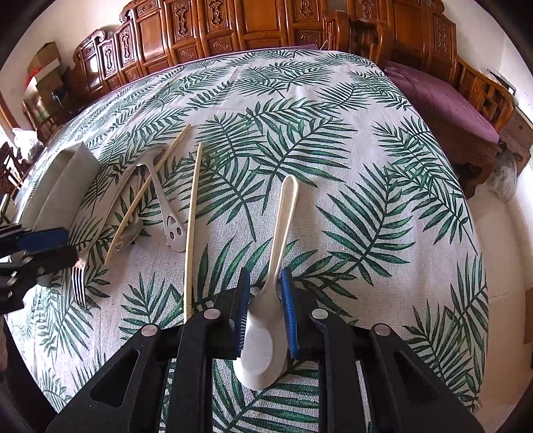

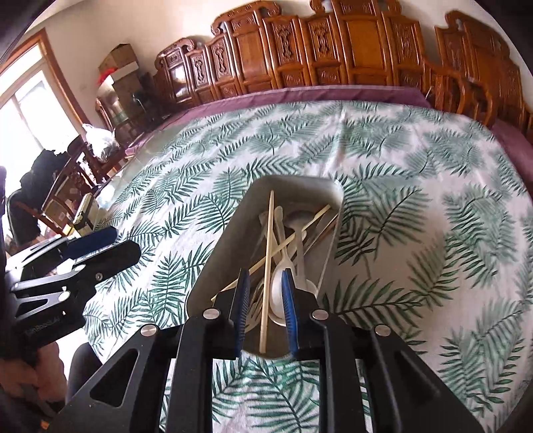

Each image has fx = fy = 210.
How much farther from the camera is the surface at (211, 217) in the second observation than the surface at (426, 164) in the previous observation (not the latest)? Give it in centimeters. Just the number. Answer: 17.2
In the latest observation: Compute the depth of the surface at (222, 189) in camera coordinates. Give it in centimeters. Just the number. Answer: 37.7
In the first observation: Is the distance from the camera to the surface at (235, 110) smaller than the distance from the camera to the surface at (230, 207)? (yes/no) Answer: No
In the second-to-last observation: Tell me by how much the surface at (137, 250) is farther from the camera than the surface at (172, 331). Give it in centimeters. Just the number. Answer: 8.0
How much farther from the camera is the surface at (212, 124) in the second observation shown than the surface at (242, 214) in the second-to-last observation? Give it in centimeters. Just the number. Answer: 47.9
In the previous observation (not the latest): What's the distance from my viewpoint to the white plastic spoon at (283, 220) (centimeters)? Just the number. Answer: 14.8
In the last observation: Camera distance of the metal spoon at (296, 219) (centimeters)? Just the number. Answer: 27.8
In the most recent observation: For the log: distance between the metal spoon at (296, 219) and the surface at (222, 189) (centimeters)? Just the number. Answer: 17.0
